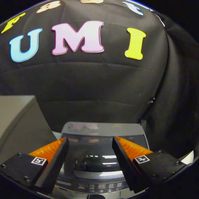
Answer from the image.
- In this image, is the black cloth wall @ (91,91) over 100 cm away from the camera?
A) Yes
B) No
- B) No
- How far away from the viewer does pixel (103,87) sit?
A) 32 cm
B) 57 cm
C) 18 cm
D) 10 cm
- B) 57 cm
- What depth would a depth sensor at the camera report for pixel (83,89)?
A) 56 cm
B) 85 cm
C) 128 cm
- A) 56 cm
